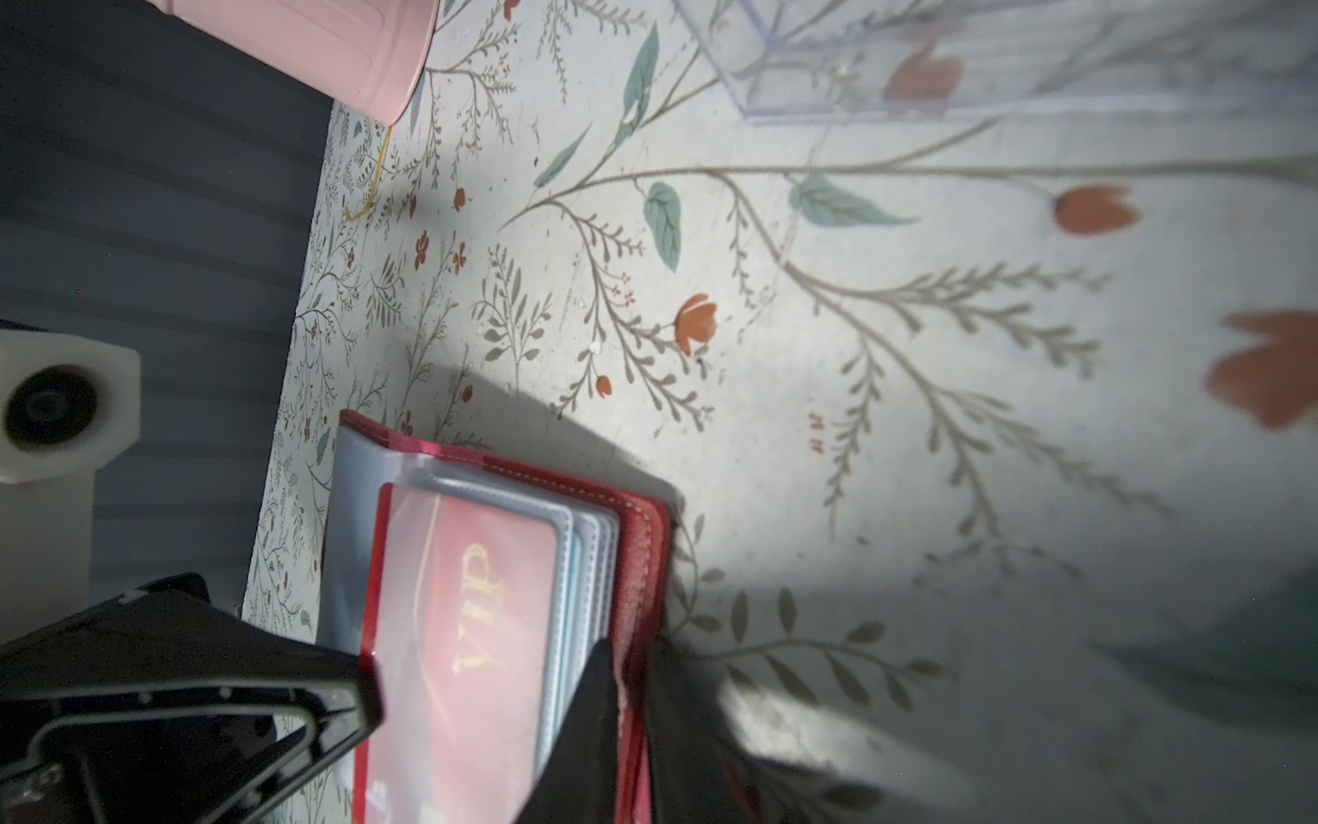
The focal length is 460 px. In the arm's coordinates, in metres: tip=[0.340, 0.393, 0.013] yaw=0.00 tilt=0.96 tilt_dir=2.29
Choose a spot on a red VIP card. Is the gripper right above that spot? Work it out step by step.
Red VIP card: at (455, 639)
Spot straight below the gripper: (641, 668)
Error right in the picture ≈ -0.035 m
Error up in the picture ≈ 0.003 m
Picture right, in the arm's axes = (cos(yaw), sin(yaw)) = (cos(0.00), sin(0.00)) = (1.000, 0.000)
Picture up, in the arm's axes = (-sin(yaw), cos(yaw)) = (0.000, 1.000)
Move = error right × picture right + error up × picture up = -0.035 × (1.000, 0.000) + 0.003 × (0.000, 1.000) = (-0.035, 0.003) m
Target = tip + move = (0.340, 0.393) + (-0.035, 0.003) = (0.305, 0.396) m
Distance to move = √((-0.035)² + 0.003²) = 0.035 m
Lined up (within 0.02 m)? 0.035 ≥ 0.02, so no
